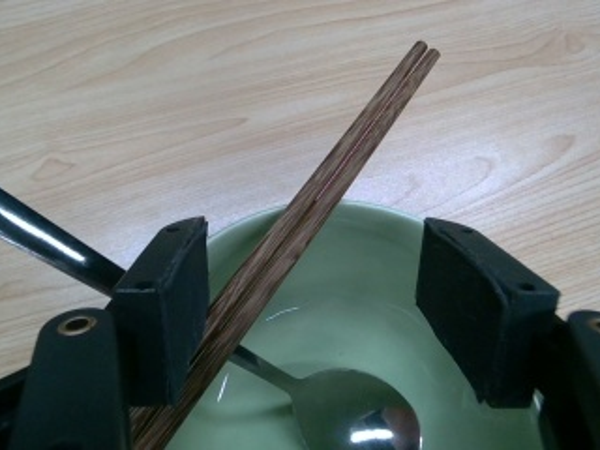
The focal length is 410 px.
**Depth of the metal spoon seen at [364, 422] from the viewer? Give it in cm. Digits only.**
13.3

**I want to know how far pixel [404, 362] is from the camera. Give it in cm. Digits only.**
15.9

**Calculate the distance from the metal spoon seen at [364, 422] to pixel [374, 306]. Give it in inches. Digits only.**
1.6

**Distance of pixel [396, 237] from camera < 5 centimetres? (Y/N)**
N

